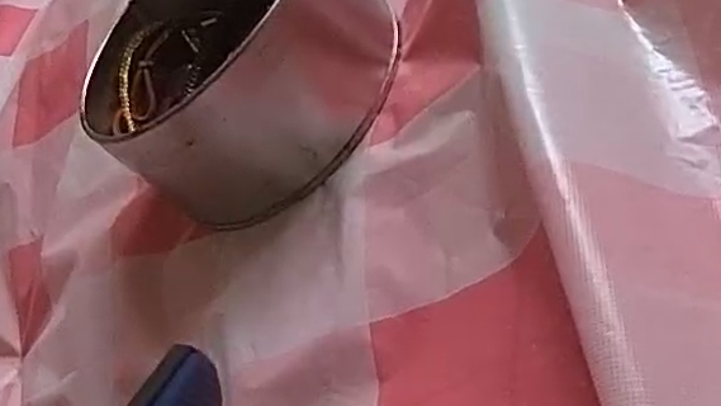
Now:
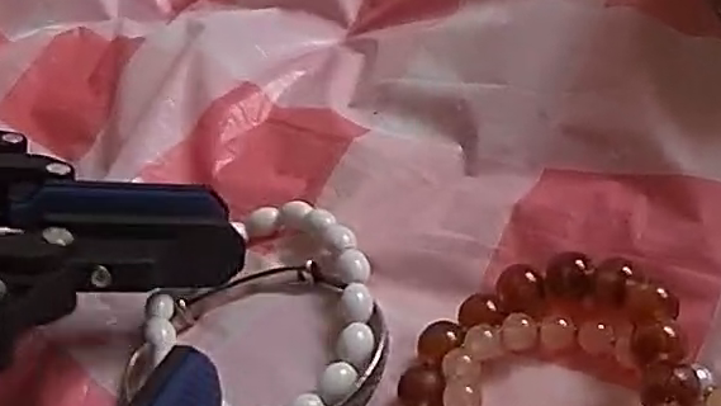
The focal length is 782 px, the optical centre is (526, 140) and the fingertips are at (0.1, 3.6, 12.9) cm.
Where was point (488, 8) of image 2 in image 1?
[59, 305]
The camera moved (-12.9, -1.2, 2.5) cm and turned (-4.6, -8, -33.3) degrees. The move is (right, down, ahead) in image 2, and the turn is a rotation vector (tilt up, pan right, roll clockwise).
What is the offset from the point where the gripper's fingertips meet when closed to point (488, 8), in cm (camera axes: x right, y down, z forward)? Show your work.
In image 1: (59, 305)
Lens distortion: too large to triangulate
Depth by eye ≈ 25.2 cm
Right of the camera = (x - centre x) · depth / focal length = (488 - 526) · 25.2 / 782 = -1.2 cm
Down from the camera = (y - centre y) · depth / focal length = (8 - 140) · 25.2 / 782 = -4.3 cm
Offset = (right, down, depth) - fingertips = (-1.2, -4.3, 25.2) - (0.1, 3.6, 12.9) = (-1.3, -7.9, 12.3) cm
Between the fingers? no
